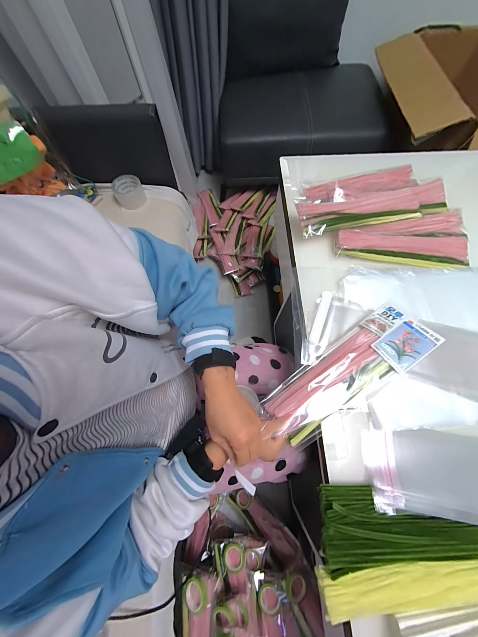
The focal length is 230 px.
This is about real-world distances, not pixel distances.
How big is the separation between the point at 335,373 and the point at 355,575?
0.29 metres

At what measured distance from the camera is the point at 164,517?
312 millimetres

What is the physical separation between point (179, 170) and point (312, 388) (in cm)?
116.3

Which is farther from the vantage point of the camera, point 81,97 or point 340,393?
point 81,97

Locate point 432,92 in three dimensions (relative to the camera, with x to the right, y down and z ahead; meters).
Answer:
(0.826, -0.966, 0.960)

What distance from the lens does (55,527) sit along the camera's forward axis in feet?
0.65

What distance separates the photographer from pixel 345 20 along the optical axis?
102.5 cm

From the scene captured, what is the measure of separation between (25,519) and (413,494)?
498 millimetres

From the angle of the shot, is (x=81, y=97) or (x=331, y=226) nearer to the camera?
(x=331, y=226)

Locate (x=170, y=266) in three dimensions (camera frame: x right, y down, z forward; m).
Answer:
(-0.095, -0.072, 0.315)

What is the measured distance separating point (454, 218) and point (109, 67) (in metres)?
1.16

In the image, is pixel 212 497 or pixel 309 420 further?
pixel 212 497

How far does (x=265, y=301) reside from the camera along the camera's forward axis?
110.2 centimetres

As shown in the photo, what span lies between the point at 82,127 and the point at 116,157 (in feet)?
0.36

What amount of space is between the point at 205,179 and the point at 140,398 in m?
1.41

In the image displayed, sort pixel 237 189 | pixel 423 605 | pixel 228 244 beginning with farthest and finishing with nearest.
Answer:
1. pixel 237 189
2. pixel 228 244
3. pixel 423 605

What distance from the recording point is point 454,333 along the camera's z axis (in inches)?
18.18

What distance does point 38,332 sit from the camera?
6.95 inches

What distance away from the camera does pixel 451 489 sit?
0.36 m

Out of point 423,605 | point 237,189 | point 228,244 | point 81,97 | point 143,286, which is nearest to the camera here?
point 143,286

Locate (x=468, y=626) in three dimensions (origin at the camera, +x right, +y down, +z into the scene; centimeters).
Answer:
(30.8, 41.5, 30.3)

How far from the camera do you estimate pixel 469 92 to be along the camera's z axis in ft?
3.63

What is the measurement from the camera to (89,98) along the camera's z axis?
0.68 metres
